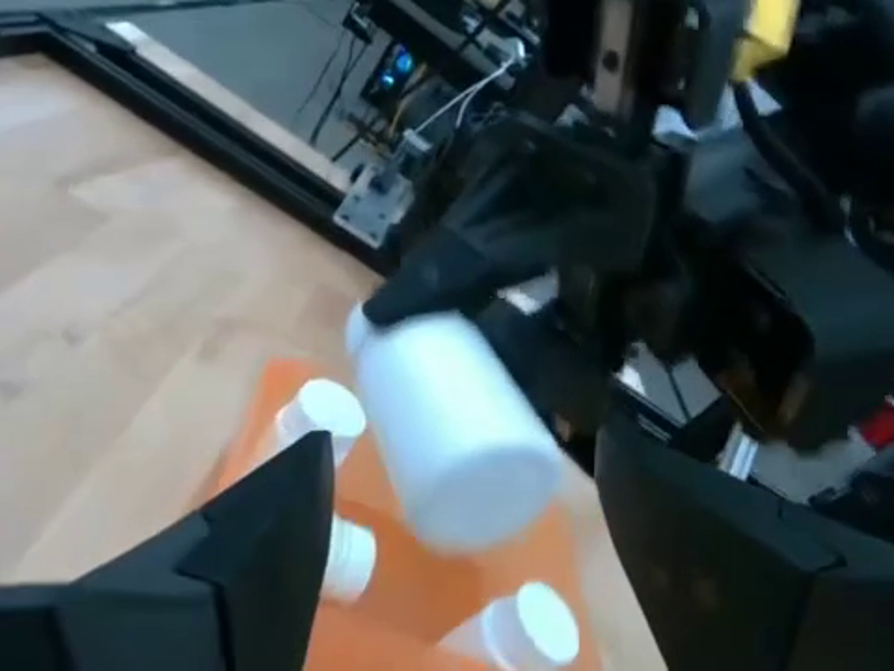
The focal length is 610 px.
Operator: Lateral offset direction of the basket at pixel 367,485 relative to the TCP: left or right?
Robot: Left.
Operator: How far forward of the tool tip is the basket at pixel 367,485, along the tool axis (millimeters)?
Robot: 214 millimeters.
